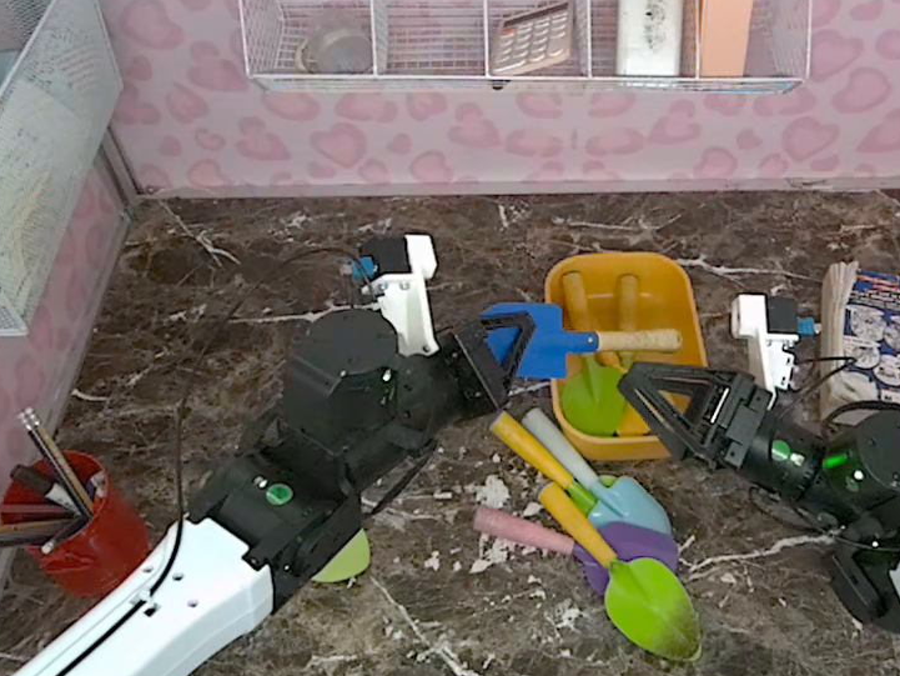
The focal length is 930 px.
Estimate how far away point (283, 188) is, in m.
1.26
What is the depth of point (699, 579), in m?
0.90
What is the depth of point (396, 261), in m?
0.68
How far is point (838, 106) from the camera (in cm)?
118.6
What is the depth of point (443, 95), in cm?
116.5
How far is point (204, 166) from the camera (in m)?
1.25
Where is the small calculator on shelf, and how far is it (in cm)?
(541, 36), 95.5 cm
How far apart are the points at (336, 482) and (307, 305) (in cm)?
57.6
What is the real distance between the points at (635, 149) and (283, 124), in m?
0.46
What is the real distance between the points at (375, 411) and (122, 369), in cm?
61.7
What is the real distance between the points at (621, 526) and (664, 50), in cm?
47.7
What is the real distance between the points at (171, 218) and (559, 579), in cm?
69.0
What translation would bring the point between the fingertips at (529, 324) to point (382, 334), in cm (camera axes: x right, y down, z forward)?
-9.1, -0.4, -16.7
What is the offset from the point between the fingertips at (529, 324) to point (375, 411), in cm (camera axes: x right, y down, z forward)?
-9.5, 4.4, -16.6
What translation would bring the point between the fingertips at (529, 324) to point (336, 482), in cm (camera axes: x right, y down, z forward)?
-11.9, 8.7, -16.6
